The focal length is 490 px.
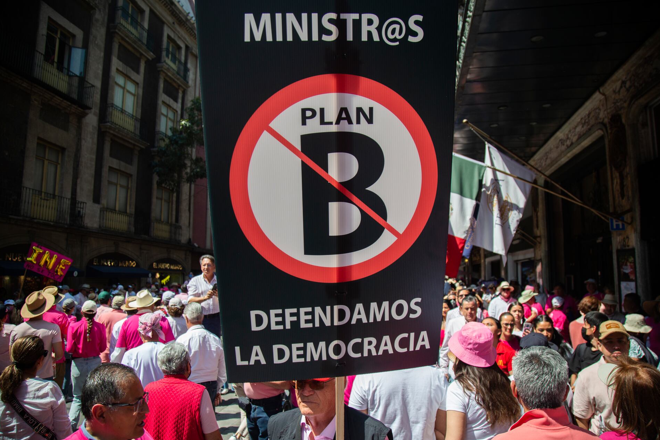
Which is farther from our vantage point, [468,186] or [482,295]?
[482,295]

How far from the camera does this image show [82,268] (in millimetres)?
20047

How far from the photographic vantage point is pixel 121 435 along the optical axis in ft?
7.95

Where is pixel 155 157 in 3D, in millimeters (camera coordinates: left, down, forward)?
(9329, -3355, 25974)

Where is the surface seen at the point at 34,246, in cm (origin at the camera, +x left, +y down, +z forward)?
(709, 63, 1160)

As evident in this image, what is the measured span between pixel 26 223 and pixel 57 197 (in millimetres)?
2006

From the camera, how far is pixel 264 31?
168 cm

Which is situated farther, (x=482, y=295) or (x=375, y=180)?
(x=482, y=295)

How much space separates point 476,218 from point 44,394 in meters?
7.09

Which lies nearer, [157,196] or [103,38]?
[103,38]

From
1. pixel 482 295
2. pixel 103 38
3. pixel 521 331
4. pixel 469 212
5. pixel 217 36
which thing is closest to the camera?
pixel 217 36

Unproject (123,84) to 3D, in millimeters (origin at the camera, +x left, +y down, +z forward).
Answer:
(9997, -6581, 23478)

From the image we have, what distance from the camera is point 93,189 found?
2141 centimetres

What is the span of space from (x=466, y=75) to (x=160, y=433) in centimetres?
762

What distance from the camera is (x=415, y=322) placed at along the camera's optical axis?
1794 millimetres

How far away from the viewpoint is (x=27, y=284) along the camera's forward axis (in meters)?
16.2

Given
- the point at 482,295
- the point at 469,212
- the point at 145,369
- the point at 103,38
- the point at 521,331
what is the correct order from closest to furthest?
1. the point at 145,369
2. the point at 521,331
3. the point at 469,212
4. the point at 482,295
5. the point at 103,38

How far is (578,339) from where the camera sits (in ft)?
21.1

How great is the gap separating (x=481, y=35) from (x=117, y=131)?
1897 cm

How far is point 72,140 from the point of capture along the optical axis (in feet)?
66.4

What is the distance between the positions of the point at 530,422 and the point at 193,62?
103 ft

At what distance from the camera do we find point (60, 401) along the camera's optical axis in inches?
143

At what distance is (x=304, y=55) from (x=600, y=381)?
124 inches
